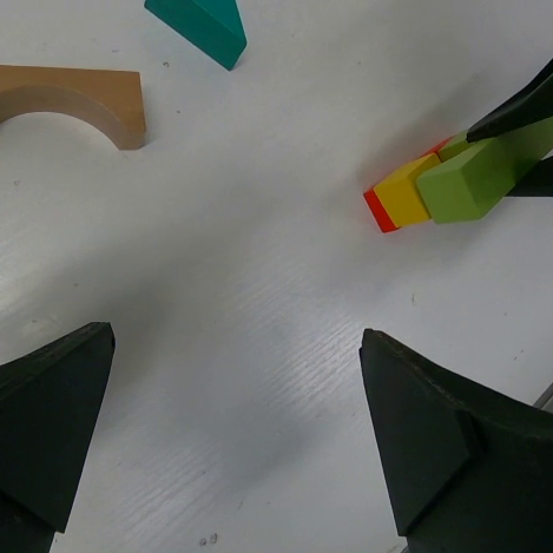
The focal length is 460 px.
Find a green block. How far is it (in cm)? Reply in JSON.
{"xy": [460, 189], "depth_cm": 19.5}
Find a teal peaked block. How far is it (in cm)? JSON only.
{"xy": [209, 24], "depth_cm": 20.5}
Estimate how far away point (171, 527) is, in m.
0.21
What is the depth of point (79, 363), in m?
0.12
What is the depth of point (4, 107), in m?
0.18
